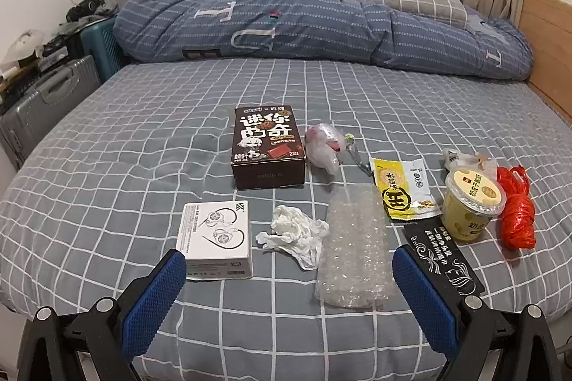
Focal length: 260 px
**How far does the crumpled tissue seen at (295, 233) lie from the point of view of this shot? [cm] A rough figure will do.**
26 centimeters

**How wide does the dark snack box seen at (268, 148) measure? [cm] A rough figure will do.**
9 centimeters

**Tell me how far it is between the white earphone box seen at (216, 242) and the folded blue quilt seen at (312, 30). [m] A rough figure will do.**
0.73 meters

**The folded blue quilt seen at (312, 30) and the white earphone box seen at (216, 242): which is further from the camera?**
the folded blue quilt

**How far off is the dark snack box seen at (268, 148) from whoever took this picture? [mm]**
314 millimeters

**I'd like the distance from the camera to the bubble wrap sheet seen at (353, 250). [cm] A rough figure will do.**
23 centimeters

